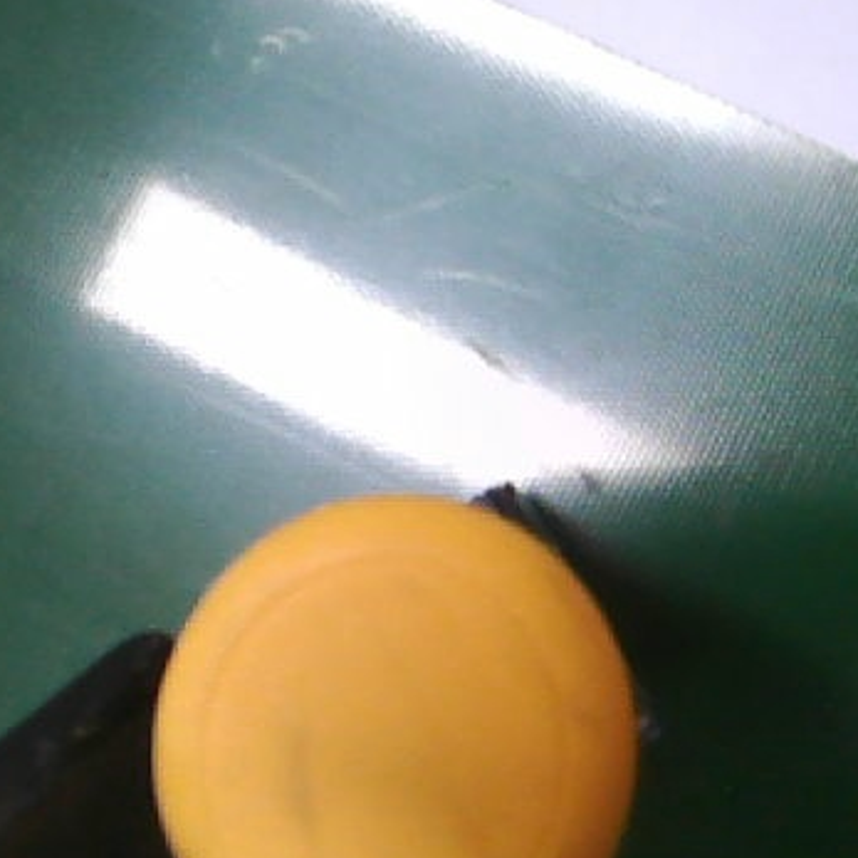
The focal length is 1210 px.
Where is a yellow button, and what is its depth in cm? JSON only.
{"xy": [399, 738], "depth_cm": 8.8}
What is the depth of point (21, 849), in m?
0.083
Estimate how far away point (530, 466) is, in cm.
16.6
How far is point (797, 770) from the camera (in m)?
0.158
